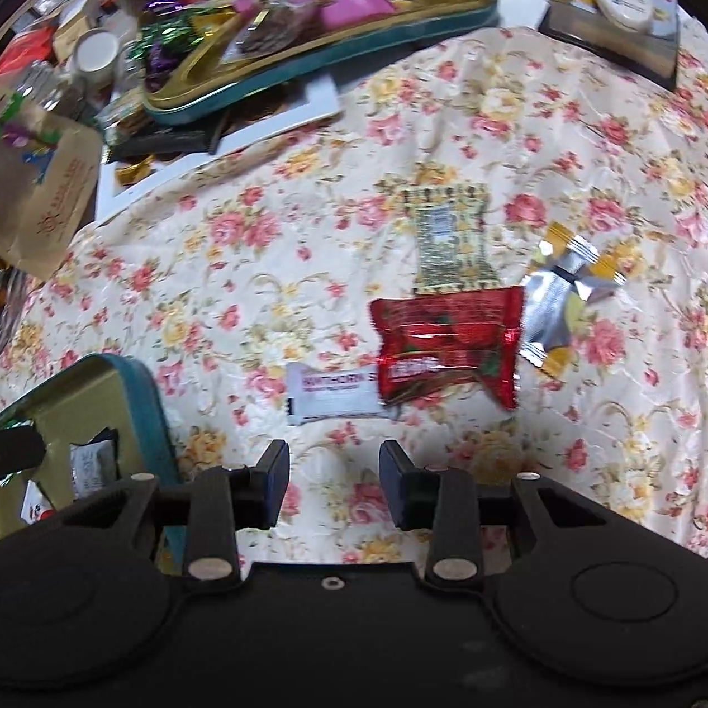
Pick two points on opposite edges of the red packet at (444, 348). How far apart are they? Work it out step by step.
Real span ≈ 6.8 cm
Edge pixels: (381, 348), (517, 348)
Span in the image = 517 - 381 = 136 px
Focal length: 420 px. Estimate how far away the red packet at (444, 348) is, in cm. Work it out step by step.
Depth = focal length × real span / span in the image = 420 × 6.8 / 136 = 21.0 cm
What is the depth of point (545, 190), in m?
0.218
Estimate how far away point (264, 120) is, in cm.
27.0
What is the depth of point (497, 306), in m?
0.199
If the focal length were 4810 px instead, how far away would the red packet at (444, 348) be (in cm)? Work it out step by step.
Depth = focal length × real span / span in the image = 4810 × 6.8 / 136 = 240.5 cm
